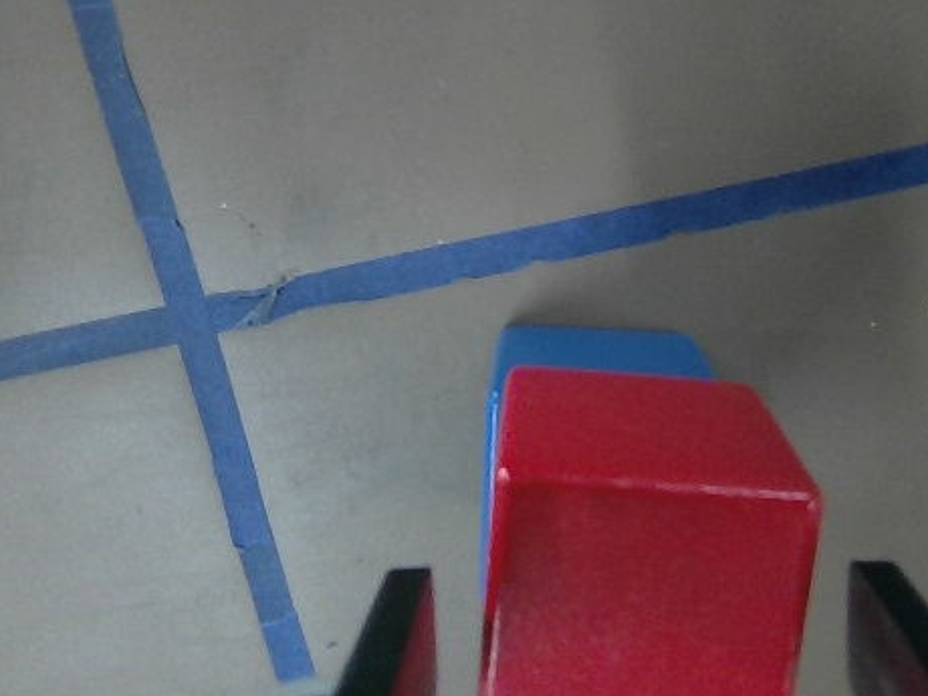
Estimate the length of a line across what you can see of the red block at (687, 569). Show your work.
True size ≈ 4.9 cm
Opposite edges: (491, 556), (809, 578)
Size in pixels = √((809 - 491)² + (578 - 556)²) = 319 px
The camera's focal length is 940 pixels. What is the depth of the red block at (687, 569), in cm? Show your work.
Depth = focal length × true size / size in pixels = 940 × 4.9 / 319 = 14.4 cm
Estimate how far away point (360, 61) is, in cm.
21.9
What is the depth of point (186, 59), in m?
0.22
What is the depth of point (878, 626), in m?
0.14
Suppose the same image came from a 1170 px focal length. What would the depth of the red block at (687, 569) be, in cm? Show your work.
Depth = focal length × true size / size in pixels = 1170 × 4.9 / 319 = 18.0 cm
